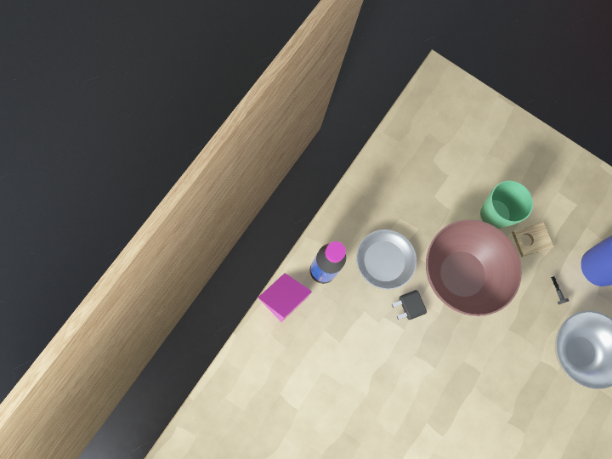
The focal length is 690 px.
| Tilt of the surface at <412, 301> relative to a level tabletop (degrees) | 0 |
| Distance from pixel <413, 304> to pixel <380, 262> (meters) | 0.093 |
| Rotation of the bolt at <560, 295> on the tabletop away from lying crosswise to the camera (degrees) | 71 |
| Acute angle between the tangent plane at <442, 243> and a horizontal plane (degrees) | 51 |
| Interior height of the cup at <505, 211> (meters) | 0.072 |
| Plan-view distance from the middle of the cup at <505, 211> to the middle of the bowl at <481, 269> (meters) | 0.131 |
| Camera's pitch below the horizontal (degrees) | 73 |
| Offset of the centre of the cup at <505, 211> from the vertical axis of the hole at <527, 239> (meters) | 0.072 |
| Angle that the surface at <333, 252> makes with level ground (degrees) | 1 |
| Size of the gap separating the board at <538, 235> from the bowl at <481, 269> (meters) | 0.051 |
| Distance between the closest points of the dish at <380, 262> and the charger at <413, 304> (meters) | 0.014 |
